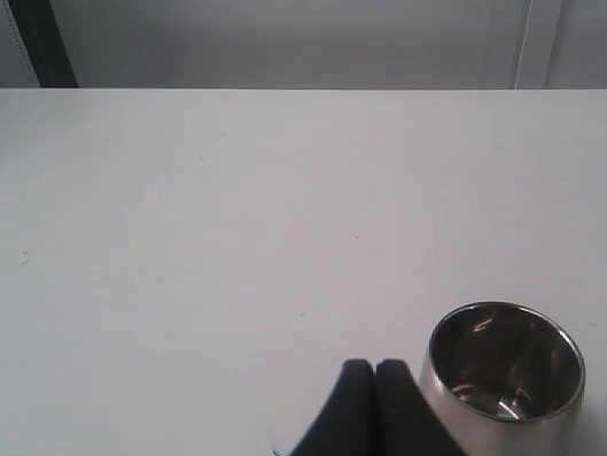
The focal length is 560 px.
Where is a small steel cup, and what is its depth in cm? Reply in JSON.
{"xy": [500, 379], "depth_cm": 29.5}
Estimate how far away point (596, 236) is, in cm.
43.5
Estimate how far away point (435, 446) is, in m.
0.082
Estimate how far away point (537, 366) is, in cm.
27.2
